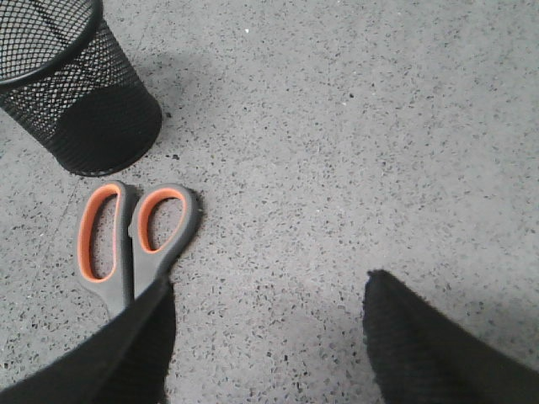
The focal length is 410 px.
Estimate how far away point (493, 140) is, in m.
0.253
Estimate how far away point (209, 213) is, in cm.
26.1
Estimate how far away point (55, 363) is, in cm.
7.4
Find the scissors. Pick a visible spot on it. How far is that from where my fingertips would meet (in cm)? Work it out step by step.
Where the fingertips would meet: pixel (275, 305), depth: about 11.7 cm
Scissors: pixel (139, 263), depth: about 24.0 cm
Ahead = object depth - fingertip depth = 24.0 - 11.7 = 12.3 cm
Right of the fingertips: about -7.8 cm
Down from the fingertips: about 0.9 cm
Total distance = sqrt(ahead^2 + right^2 + down^2) = sqrt(12.3^2 + (-7.8)^2 + 0.9^2) = 14.6 cm
